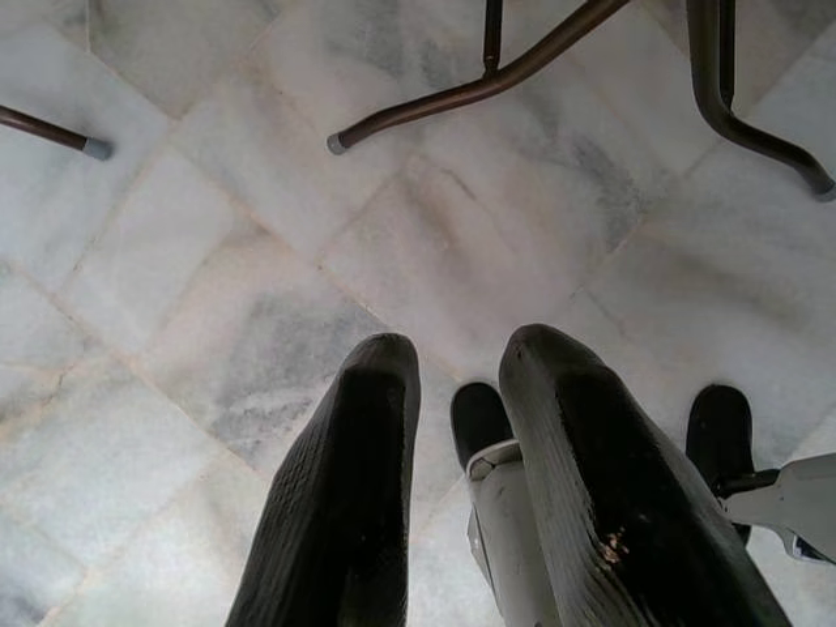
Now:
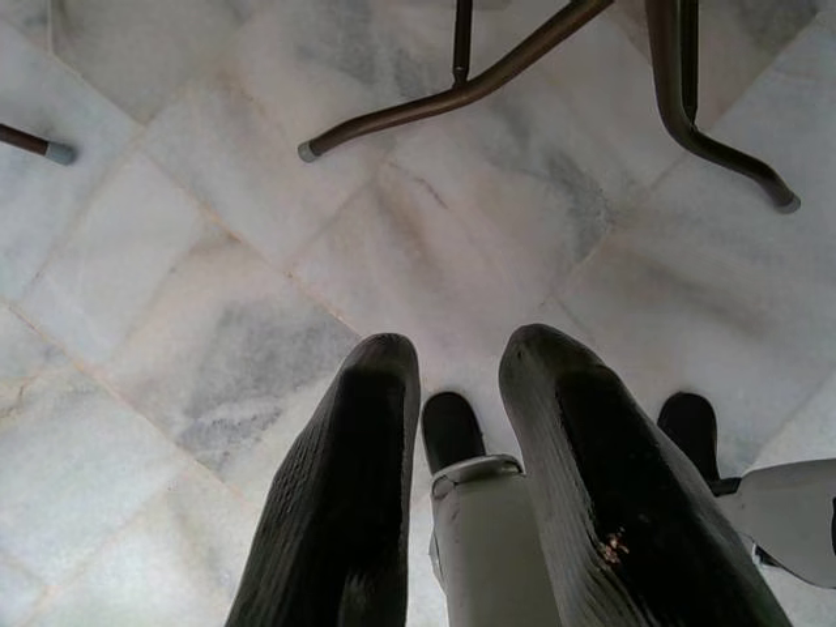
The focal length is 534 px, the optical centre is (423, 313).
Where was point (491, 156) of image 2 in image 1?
[520, 146]
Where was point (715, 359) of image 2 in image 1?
[749, 351]
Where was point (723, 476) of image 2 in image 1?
[758, 469]
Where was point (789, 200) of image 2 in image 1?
[830, 187]
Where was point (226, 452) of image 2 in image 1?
[257, 441]
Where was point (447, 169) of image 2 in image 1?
[475, 160]
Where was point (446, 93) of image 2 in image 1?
[475, 83]
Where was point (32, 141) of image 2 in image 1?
[71, 137]
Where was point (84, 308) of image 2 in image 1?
[120, 300]
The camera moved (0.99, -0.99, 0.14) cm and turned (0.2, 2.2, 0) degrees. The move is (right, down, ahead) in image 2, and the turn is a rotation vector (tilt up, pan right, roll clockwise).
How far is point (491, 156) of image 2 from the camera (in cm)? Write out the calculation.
Match in image 1: (520, 146)
Lens distortion: small
Corrected for the turn = (520, 146) rotated by (-0.2, -2.2, 0) degrees = (499, 149)
Disparity in x = 499 - 491 = 8 px, too small to triangulate
Depth by eye ≈ 71.0 cm
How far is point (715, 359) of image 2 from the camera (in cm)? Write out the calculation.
Match in image 1: (749, 351)
Lens distortion: small
Corrected for the turn = (749, 351) rotated by (-0.2, -2.2, 0) degrees = (722, 352)
Disparity in x = 722 - 715 = 7 px, too small to triangulate
Depth by eye ≈ 68.2 cm
